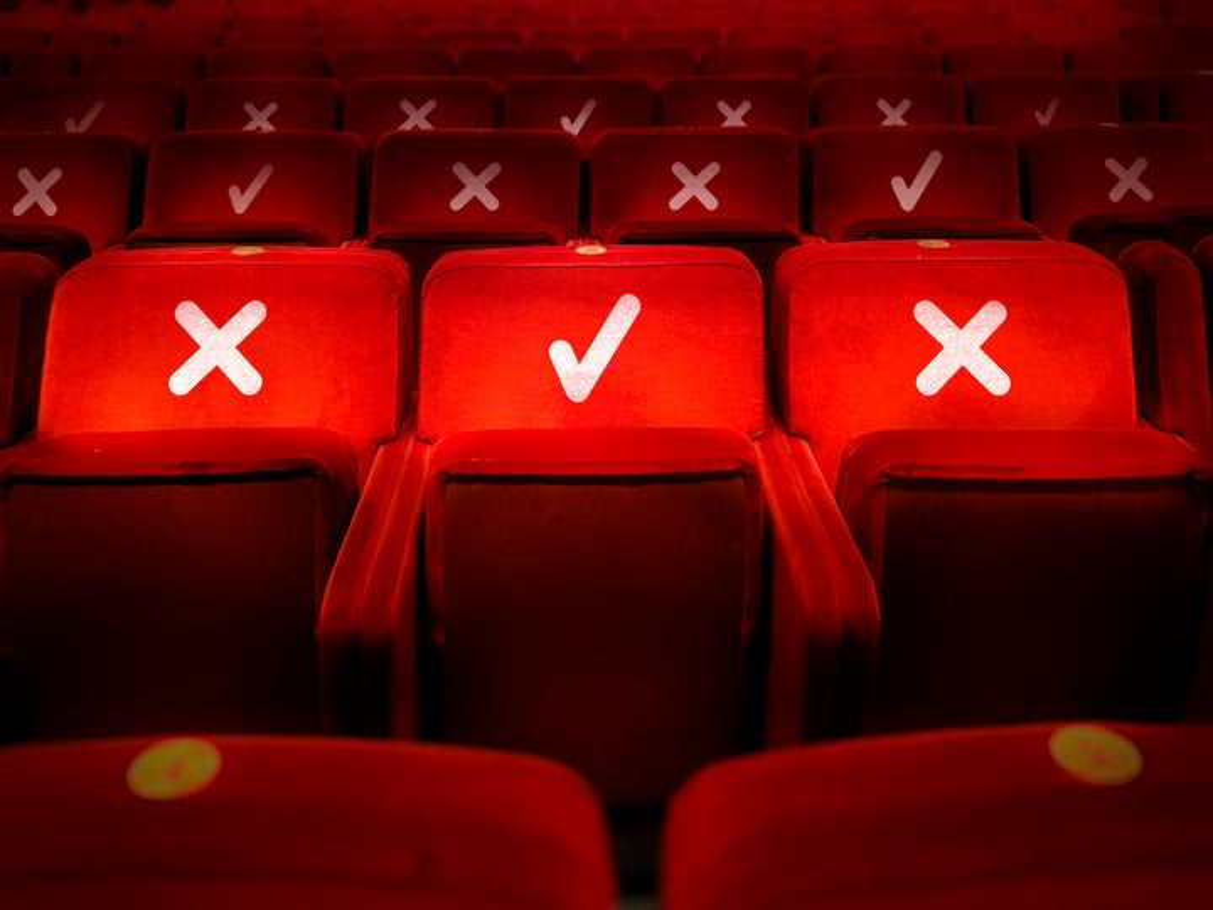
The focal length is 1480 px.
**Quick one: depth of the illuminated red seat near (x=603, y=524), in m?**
~1.866 m

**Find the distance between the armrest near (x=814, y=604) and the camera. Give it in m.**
~1.800 m

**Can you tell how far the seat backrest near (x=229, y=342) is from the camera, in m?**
~2.284 m

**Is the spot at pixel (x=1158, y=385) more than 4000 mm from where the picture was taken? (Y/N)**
N

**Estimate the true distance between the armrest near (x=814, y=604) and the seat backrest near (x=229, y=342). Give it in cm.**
~102.6 cm

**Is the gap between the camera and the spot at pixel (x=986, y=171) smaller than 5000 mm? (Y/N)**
Y

